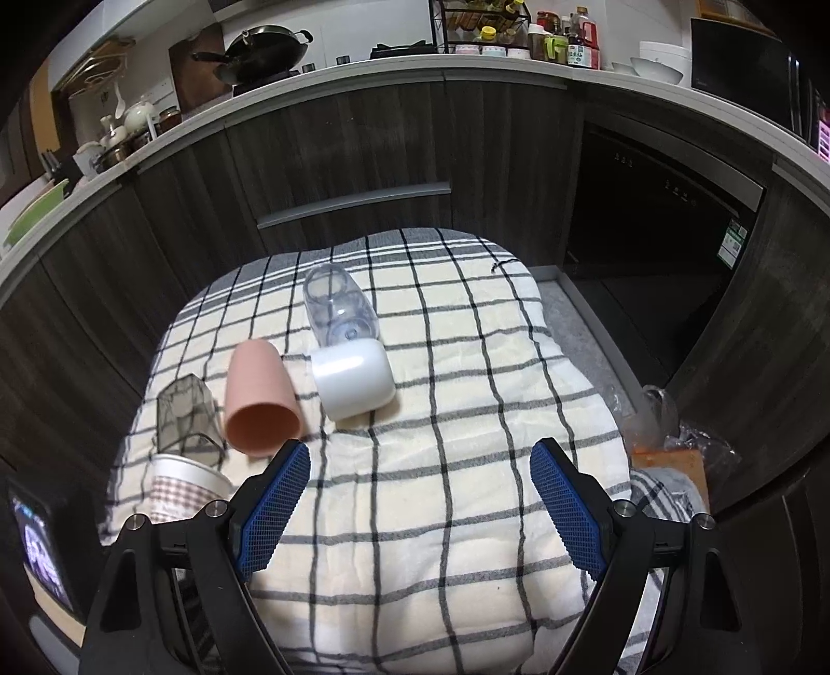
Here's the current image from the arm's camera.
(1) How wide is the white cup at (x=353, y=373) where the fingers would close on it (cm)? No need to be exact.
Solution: 6 cm.
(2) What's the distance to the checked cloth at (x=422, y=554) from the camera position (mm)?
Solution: 211 mm.
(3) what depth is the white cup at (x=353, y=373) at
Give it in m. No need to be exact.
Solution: 0.26 m.
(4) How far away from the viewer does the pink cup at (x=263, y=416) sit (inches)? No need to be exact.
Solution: 11 in.
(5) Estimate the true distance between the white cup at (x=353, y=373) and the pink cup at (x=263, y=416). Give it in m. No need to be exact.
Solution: 0.11 m.
